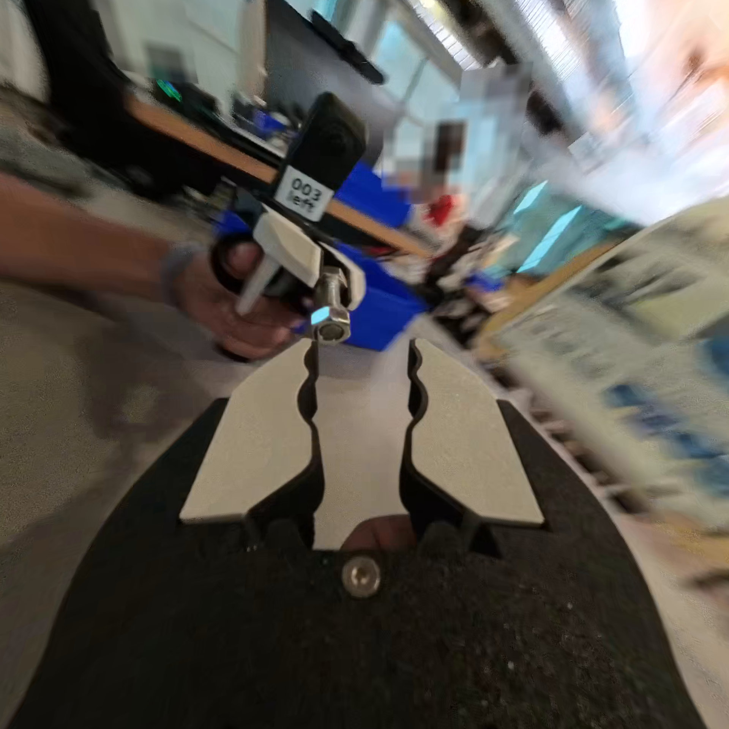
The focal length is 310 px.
[INFO] est. distance the spot at 706,557 to the spot at 241,431 (inches): 15.0
[INFO] the spot at 728,87 distance from viewpoint (inches): 116.3
[INFO] the spot at 26,149 distance from viewpoint (inches): 79.3
